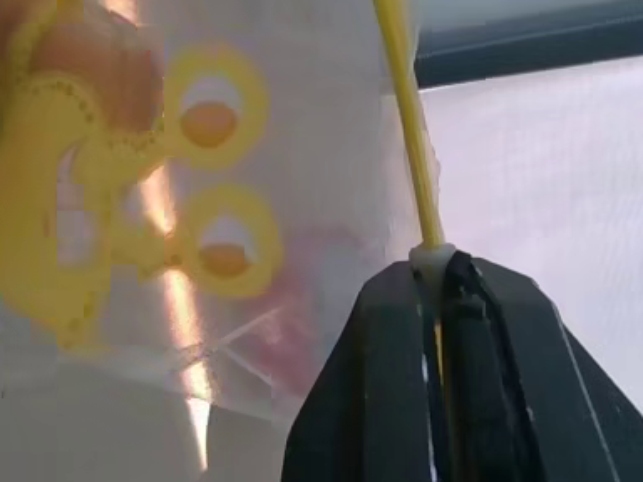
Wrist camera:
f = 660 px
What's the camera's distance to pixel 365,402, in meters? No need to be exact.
Pixel 365,402 sits about 0.07 meters away.
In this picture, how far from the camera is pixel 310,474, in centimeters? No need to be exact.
Somewhere near 6 centimeters.
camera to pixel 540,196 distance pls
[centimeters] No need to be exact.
Approximately 74 centimeters.
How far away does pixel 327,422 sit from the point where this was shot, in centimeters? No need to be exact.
Around 7 centimeters.
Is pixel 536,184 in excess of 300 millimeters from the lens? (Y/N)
Y
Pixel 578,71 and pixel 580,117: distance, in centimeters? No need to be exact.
Somewhere around 6 centimeters.
